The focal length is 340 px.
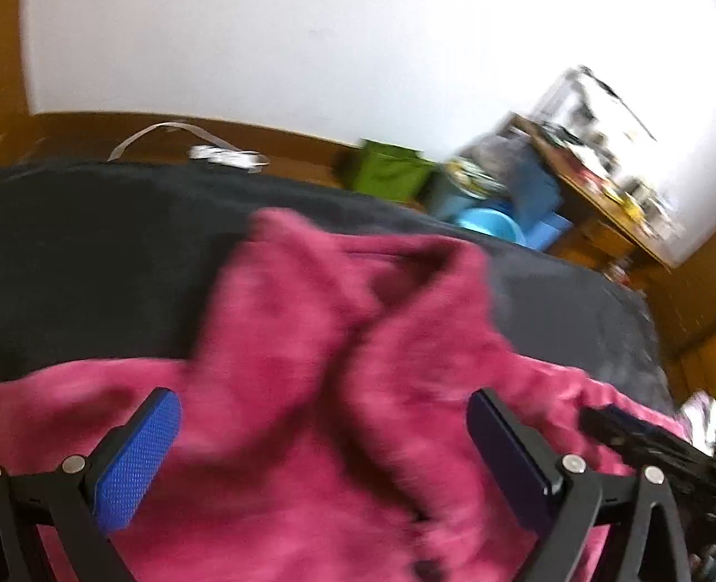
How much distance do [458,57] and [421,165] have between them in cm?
50.3

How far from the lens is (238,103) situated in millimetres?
1153

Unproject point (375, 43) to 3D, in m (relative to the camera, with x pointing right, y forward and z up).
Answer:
(0.087, 1.017, 0.902)

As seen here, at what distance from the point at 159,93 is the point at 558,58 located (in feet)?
5.508

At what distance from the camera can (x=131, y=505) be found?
59 mm

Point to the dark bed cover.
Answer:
(24,269)

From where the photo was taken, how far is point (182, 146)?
1.237 metres

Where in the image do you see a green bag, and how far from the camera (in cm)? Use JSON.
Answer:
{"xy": [388, 171], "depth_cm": 136.9}

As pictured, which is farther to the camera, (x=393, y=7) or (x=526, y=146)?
(x=526, y=146)

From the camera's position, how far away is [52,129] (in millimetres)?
970

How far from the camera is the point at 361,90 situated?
1184 mm

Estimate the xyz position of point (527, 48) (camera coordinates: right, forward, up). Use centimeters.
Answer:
(72.7, 102.2, 98.4)

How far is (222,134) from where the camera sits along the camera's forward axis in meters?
1.248

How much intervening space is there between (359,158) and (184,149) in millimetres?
748

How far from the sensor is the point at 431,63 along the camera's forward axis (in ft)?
3.606

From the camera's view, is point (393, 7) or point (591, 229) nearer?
point (393, 7)

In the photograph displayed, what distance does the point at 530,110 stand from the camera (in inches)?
50.27

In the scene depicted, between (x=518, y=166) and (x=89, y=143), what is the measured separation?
1936 mm

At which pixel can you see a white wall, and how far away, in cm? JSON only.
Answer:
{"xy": [302, 24], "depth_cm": 92.1}
